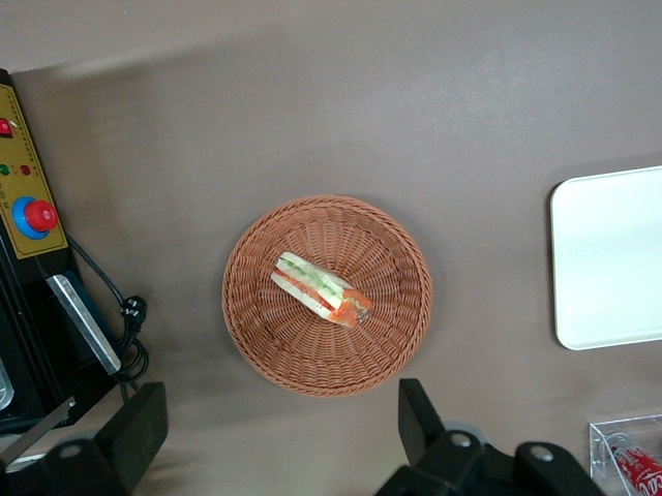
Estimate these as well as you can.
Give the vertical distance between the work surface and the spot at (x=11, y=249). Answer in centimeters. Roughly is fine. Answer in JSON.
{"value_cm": 12}
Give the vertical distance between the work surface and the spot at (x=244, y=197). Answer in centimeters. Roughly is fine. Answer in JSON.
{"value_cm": 0}
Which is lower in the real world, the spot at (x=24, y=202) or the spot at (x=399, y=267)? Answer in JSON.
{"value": "spot at (x=399, y=267)"}
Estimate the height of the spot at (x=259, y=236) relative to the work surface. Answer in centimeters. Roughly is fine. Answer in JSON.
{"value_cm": 4}
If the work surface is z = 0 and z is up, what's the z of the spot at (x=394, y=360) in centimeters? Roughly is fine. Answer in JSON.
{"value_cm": 5}
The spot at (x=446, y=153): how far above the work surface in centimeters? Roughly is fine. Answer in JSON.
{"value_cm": 0}
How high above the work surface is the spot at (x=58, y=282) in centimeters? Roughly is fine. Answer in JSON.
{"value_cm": 11}
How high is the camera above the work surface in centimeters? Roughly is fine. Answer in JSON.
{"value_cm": 60}
